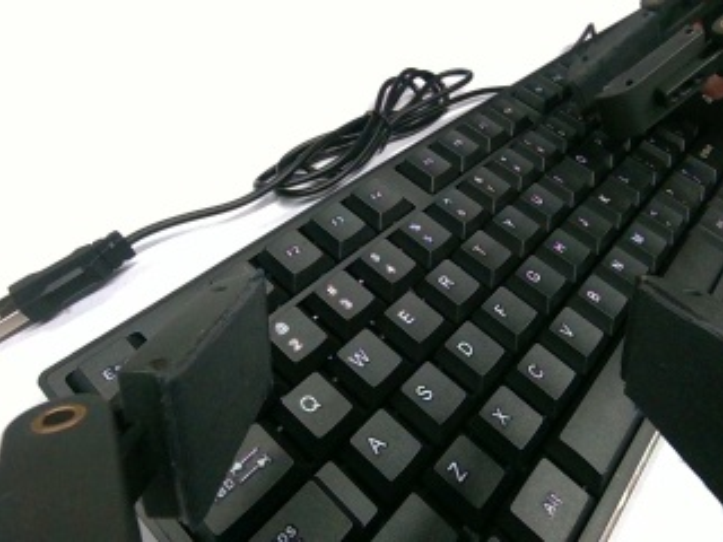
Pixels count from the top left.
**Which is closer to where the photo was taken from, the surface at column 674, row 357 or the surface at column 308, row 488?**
The surface at column 674, row 357 is closer to the camera.

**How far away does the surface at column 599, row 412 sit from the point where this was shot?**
That's 131 mm.

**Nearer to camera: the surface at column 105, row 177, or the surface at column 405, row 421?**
Going with the surface at column 405, row 421.

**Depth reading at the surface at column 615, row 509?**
It's 118 mm away.

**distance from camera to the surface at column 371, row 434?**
About 122 mm.

